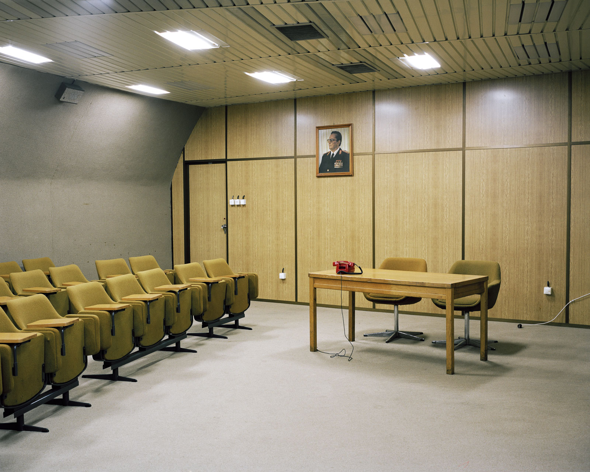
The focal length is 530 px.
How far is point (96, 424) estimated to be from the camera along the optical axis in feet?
12.5

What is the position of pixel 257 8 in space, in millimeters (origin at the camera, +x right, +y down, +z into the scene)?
(-325, -1998, 4652)

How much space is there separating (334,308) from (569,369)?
13.2 feet

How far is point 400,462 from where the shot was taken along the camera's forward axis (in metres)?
3.21

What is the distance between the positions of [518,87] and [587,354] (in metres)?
3.66

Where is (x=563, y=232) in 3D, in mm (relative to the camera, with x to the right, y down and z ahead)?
(3554, -51, 7023)

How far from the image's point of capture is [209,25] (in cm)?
505

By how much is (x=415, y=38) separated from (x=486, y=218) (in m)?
3.00

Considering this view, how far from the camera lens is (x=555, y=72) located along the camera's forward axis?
6977mm

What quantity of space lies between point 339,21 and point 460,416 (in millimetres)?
3641

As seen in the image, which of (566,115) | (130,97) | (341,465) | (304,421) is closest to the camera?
(341,465)

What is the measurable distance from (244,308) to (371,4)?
4.05 m

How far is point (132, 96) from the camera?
827cm

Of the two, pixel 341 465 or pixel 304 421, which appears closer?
pixel 341 465

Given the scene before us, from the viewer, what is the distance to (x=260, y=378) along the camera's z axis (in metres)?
4.89

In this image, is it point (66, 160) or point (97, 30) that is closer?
point (97, 30)

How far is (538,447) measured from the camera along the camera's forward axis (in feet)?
11.1

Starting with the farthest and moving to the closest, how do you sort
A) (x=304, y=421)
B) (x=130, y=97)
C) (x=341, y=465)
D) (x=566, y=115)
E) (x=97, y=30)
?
(x=130, y=97) → (x=566, y=115) → (x=97, y=30) → (x=304, y=421) → (x=341, y=465)

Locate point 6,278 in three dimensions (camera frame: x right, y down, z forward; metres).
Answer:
(-3.43, 0.51, 6.29)

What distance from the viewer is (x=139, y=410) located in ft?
13.4

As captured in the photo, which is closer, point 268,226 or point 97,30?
point 97,30

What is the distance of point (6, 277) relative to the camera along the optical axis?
20.6 ft

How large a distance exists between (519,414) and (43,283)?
205 inches
